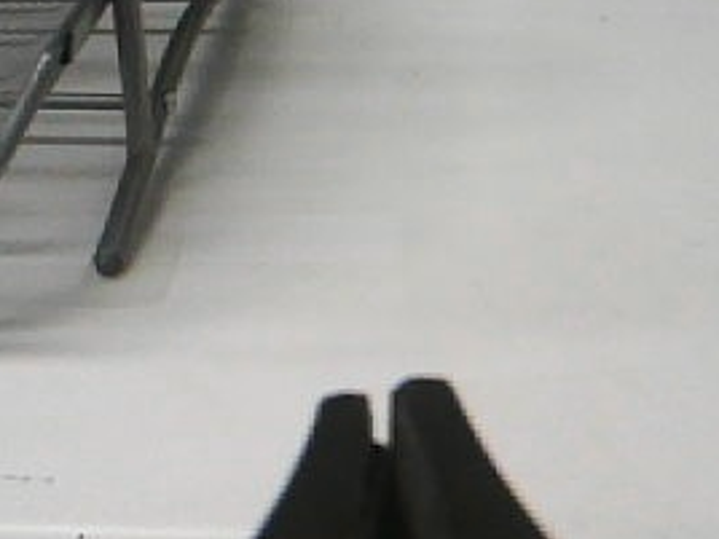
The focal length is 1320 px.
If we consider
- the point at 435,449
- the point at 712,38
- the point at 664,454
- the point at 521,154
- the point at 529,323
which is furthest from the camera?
the point at 712,38

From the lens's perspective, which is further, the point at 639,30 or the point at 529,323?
the point at 639,30

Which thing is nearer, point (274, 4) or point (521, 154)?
point (521, 154)

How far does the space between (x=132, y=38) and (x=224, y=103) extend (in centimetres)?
7.5

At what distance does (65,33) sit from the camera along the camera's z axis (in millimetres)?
424

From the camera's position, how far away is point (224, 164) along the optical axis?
1.624 ft

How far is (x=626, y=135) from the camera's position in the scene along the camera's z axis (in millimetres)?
499

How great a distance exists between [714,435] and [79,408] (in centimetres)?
18.0

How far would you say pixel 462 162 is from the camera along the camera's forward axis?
489mm

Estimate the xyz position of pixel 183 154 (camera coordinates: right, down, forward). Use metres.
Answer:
(-0.067, -0.044, 0.503)

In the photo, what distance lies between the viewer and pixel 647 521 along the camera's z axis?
344mm

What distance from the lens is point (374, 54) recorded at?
0.56 meters

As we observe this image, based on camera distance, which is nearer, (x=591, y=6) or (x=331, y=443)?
(x=331, y=443)

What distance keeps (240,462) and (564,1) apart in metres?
0.31

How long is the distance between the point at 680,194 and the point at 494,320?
3.84 inches

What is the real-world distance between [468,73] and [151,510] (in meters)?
0.26

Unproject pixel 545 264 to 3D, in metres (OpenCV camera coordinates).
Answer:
(0.061, -0.002, 0.435)

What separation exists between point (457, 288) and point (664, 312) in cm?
6.5

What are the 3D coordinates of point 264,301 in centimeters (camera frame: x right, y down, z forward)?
(-3.1, 1.0, 42.7)

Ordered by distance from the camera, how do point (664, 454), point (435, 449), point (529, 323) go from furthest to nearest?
point (529, 323), point (664, 454), point (435, 449)

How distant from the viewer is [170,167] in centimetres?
49.5

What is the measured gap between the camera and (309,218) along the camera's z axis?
46.4 centimetres

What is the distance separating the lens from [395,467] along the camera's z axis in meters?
0.10
